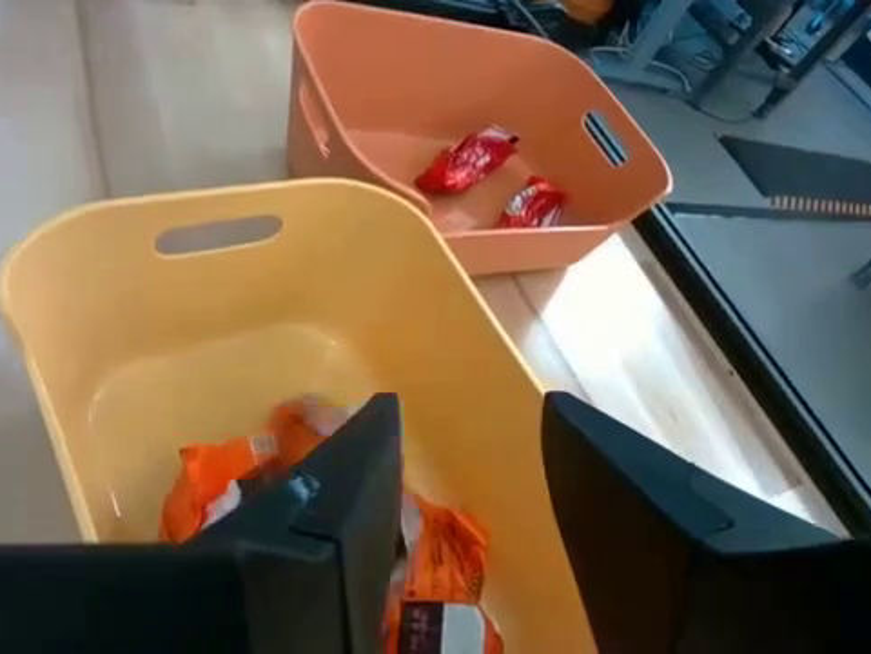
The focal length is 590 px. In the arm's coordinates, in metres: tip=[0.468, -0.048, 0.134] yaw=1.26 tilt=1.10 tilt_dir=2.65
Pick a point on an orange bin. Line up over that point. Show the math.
Orange bin: at (407, 79)
Going straight down, the gripper lands at: (330, 614)
Error right in the image: about 0.004 m
Error up in the image: about 0.294 m
Image right, in the arm's axes = (cos(yaw), sin(yaw)) = (cos(1.26), sin(1.26)) = (0.306, 0.952)
Image up, in the arm's axes = (-sin(yaw), cos(yaw)) = (-0.952, 0.306)
Move = error right * image right + error up * image up = 0.004 * (0.306, 0.952) + 0.294 * (-0.952, 0.306) = (-0.279, 0.094) m
Goal = tip + move = (0.468, -0.048) + (-0.279, 0.094) = (0.189, 0.046) m
Length of the move = sqrt((-0.279)^2 + 0.094^2) = 0.294 m
Lined up to begin with (within 0.02 m)? 0.294 >= 0.02, so no
